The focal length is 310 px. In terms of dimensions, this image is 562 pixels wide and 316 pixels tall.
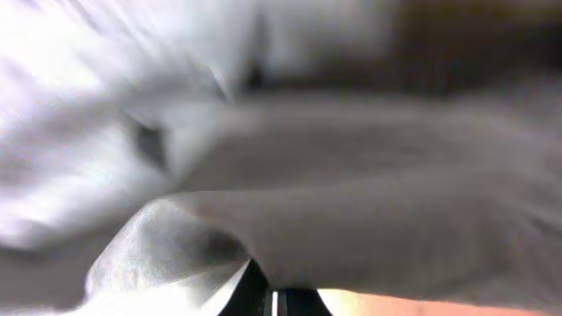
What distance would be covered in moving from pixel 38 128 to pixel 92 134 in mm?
26

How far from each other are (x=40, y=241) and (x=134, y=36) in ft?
0.370

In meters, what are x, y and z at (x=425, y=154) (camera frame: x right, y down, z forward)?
(0.069, -0.002, 0.150)

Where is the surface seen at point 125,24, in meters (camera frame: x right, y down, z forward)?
(-0.072, -0.062, 0.142)

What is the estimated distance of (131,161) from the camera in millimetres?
156

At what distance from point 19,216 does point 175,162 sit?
0.273 feet

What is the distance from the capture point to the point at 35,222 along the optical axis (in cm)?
15.4

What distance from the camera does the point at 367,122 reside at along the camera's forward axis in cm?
14.9

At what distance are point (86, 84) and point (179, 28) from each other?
0.053 m

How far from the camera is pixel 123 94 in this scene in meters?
0.149

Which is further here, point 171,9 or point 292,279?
point 171,9

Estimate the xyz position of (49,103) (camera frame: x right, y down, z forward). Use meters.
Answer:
(-0.112, -0.026, 0.148)

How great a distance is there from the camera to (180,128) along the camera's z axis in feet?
0.503

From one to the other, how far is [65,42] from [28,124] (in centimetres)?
4.4

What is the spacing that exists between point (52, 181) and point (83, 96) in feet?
0.152

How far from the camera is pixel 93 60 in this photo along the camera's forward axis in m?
0.145

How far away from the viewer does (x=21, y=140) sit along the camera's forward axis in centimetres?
15.0

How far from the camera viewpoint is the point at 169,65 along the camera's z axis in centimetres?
14.6

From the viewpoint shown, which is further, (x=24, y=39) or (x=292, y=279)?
(x=24, y=39)

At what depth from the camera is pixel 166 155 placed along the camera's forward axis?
0.510 feet
